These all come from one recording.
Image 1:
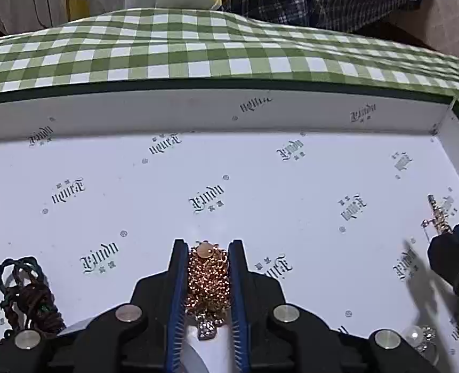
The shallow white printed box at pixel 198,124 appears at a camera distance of 0.18 m.
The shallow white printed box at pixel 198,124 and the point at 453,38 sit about 1.63 m from each other.
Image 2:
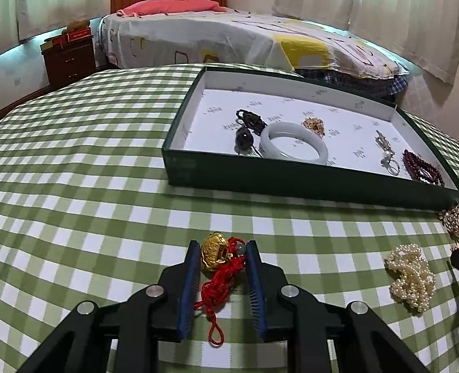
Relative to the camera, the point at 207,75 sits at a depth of 0.30 m.
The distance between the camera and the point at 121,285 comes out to 0.11 m.
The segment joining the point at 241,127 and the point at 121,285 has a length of 0.17 m.
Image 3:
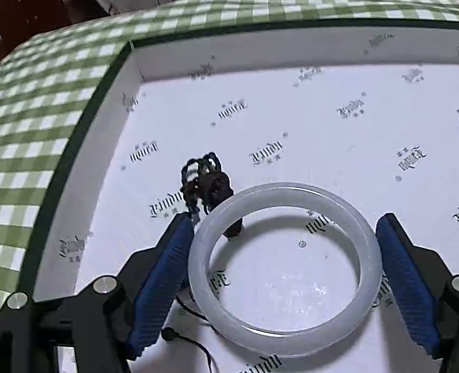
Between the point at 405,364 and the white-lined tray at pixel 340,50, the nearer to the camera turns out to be the point at 405,364.
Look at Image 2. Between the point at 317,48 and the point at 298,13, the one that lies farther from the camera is the point at 298,13.
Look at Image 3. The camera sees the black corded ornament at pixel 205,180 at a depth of 0.15 m.
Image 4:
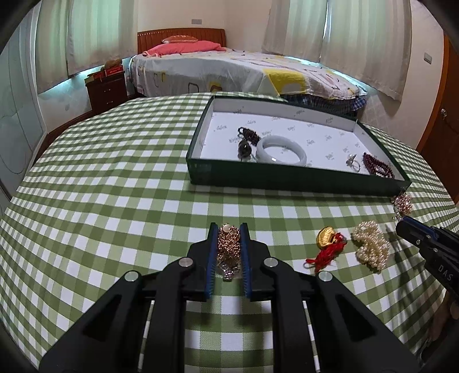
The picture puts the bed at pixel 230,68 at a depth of 0.53 m.
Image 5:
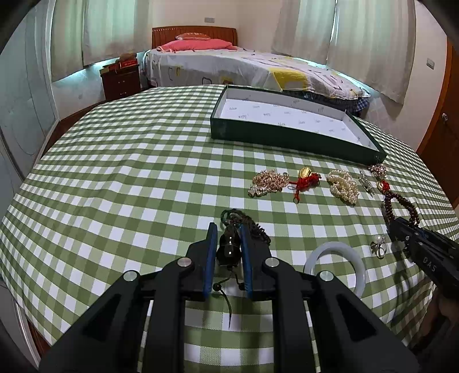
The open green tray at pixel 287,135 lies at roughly 0.24 m from the camera.
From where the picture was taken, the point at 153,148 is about 0.24 m away.
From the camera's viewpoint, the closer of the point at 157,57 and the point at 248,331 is the point at 248,331.
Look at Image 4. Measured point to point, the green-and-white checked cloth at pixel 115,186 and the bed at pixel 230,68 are 0.56 m apart.
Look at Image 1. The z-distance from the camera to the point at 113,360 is 0.06 m.
